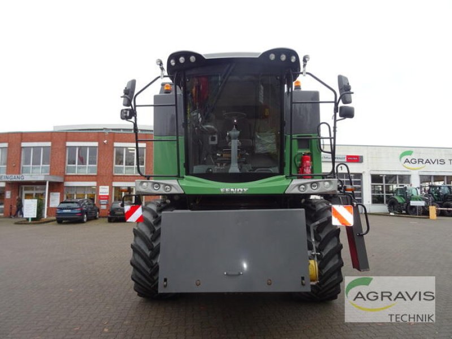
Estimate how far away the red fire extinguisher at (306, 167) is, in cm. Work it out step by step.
Endpoints: (305, 153), (305, 178)
Physical size ≈ 37.1 cm
Apparent size = 178 − 153 = 25 px
Focal length ≈ 310 px
Distance from the camera = focal length × physical size ÷ apparent size = 310 × 37.1 ÷ 25 = 460.0 cm
